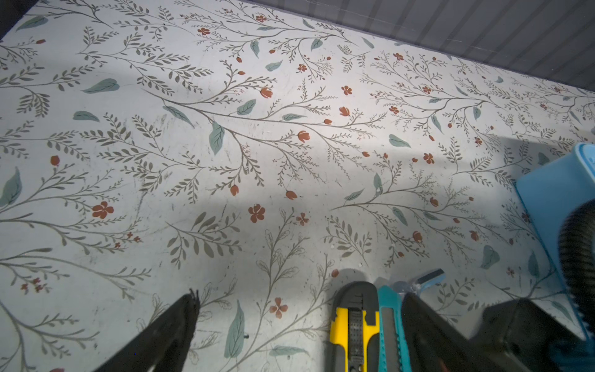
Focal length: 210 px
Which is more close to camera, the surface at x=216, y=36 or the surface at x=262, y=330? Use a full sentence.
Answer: Depth-wise, of the surface at x=216, y=36 and the surface at x=262, y=330, the nearer is the surface at x=262, y=330.
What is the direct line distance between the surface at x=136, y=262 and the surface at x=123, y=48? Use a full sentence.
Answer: Measured point to point, the surface at x=136, y=262 and the surface at x=123, y=48 are 24.0 cm apart.
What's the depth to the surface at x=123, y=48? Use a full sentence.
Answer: Looking through the camera, the surface at x=123, y=48 is about 25.0 cm away.
